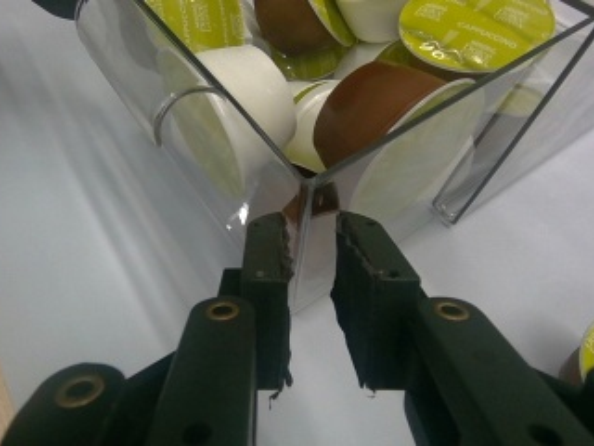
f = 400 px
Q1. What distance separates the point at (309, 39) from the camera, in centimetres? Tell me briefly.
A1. Approximately 18.4 cm.

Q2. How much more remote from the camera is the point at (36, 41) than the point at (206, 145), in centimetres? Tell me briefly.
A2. Around 15.1 cm deeper.

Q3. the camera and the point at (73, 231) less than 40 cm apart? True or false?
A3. true

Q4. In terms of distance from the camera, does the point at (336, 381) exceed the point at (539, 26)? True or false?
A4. true

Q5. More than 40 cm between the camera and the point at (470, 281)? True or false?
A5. false

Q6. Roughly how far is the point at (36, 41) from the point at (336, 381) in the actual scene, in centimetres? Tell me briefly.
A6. The distance is about 29.2 cm.

